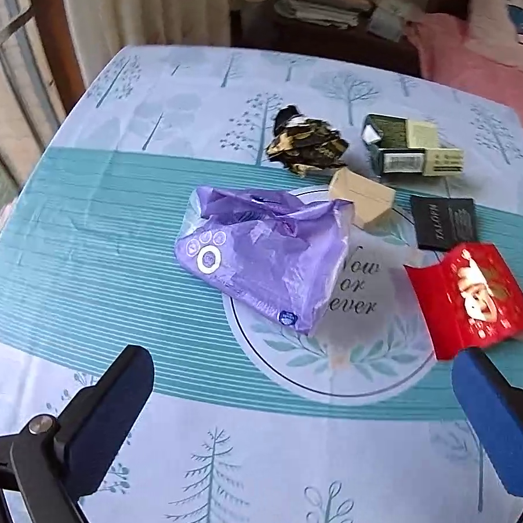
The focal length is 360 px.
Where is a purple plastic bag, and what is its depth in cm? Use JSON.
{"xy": [269, 250], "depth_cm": 25.7}
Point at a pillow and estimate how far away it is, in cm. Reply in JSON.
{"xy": [518, 17], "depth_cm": 77.9}
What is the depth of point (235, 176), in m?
0.341
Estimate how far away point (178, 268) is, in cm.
28.6
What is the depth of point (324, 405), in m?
0.244
